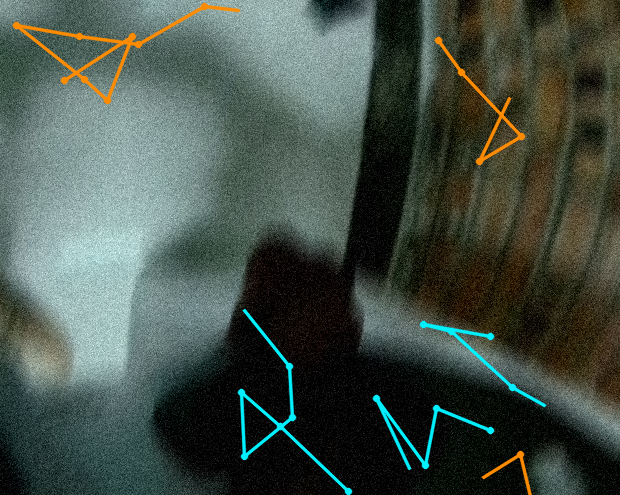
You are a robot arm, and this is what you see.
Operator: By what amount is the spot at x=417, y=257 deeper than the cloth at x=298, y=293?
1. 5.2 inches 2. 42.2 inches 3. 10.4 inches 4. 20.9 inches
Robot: 3. 10.4 inches
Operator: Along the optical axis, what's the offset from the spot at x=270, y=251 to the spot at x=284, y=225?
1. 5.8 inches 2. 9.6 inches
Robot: 2. 9.6 inches
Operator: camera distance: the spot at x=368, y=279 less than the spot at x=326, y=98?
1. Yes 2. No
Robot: 2. No
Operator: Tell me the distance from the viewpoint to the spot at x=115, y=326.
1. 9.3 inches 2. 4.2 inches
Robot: 1. 9.3 inches
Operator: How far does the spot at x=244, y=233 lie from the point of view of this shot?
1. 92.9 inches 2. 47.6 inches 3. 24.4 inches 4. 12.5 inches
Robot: 4. 12.5 inches
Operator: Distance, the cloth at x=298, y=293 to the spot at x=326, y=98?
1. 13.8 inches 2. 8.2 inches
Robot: 1. 13.8 inches
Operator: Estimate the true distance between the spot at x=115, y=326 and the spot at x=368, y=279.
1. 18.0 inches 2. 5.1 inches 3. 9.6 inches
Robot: 1. 18.0 inches
